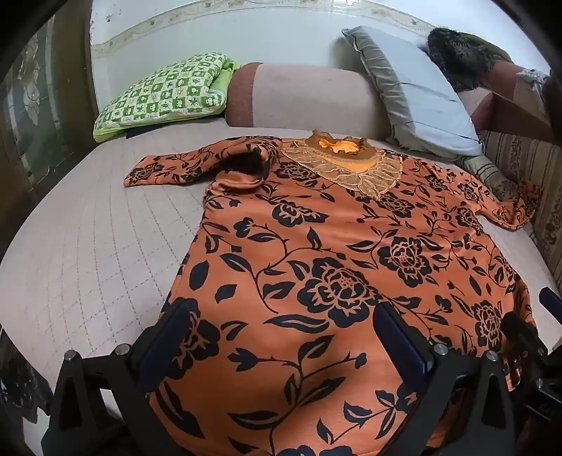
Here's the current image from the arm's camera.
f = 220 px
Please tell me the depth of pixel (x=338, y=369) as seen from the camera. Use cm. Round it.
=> In this image, the depth of pixel (x=338, y=369) is roughly 14 cm.
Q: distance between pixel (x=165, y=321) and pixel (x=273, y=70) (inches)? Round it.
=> The actual distance between pixel (x=165, y=321) and pixel (x=273, y=70) is close to 30 in.
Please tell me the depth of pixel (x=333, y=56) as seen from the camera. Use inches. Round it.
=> Pixel (x=333, y=56) appears at a camera distance of 26 in.
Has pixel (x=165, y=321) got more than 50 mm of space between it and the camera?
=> Yes
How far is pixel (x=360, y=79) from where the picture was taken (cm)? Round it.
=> Pixel (x=360, y=79) appears at a camera distance of 54 cm.
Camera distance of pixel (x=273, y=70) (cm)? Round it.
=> From the viewpoint of this photo, pixel (x=273, y=70) is 56 cm away.
